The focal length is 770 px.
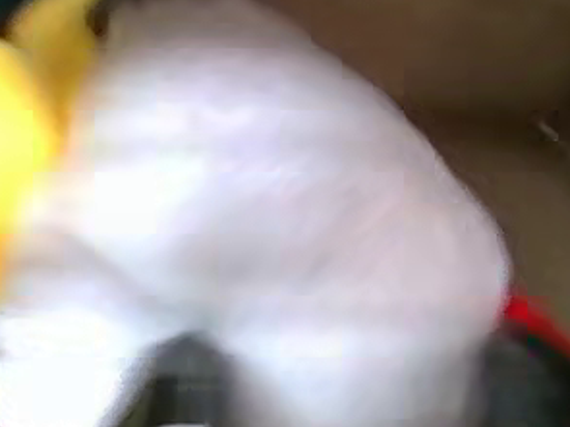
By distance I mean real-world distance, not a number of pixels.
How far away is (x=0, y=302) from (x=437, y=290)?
0.190 ft

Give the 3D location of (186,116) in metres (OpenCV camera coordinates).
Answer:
(-0.013, -0.013, 0.102)

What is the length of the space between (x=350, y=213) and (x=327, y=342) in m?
0.016

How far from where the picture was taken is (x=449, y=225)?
10.1 centimetres

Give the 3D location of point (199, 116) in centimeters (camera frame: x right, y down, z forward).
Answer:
(-1.1, -1.3, 10.2)

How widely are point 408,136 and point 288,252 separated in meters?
0.032

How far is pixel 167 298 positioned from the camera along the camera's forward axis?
0.313 ft

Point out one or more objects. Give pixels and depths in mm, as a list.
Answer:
- white plush toy (261,248): 93 mm

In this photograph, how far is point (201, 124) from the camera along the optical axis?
3.97 inches

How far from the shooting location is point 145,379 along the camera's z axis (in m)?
0.086

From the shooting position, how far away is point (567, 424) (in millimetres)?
81

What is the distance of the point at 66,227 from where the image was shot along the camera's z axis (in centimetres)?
10.0

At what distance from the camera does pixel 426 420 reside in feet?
0.306

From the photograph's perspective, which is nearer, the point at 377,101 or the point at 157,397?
the point at 157,397

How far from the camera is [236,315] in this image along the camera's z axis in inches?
3.64

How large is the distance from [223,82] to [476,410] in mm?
55
